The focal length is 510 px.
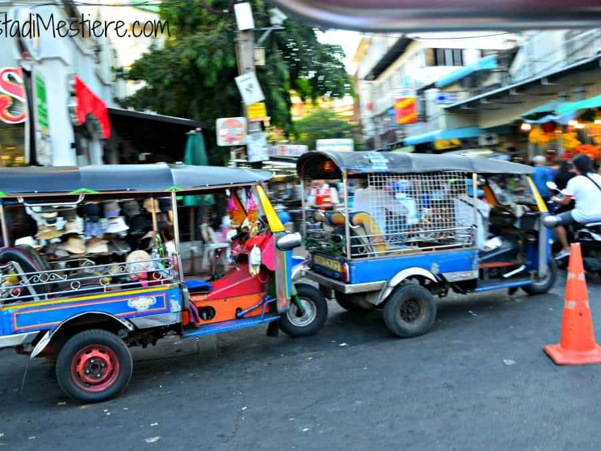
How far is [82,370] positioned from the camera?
4189 mm

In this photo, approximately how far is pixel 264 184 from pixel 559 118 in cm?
857

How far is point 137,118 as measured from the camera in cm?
1044

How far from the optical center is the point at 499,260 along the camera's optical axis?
6.86 metres

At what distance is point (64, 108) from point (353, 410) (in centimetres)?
763

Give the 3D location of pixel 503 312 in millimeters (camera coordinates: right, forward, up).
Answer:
(2526, 6342, -1088)

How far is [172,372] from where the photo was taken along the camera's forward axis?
489cm

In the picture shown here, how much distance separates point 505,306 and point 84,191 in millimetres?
5260

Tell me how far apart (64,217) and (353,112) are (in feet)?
106

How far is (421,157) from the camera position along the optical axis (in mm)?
5696

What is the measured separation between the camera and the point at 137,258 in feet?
15.7

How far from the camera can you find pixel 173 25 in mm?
13600

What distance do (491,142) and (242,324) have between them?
15.8m

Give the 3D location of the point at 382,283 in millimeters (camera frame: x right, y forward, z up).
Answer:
(890, 5510, -624)

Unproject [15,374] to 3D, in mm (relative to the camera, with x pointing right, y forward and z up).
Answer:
(-2855, 5037, -1496)

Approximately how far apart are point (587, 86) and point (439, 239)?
9.55 m

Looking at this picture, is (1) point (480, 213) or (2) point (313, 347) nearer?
(2) point (313, 347)

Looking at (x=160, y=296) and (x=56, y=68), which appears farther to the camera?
(x=56, y=68)

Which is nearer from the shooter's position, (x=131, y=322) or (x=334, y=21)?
(x=334, y=21)

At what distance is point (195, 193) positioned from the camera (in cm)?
500

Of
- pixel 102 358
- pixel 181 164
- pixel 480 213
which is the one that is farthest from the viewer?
pixel 480 213

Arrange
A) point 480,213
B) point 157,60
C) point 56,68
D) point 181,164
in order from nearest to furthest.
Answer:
1. point 181,164
2. point 480,213
3. point 56,68
4. point 157,60

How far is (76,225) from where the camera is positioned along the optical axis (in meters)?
4.89
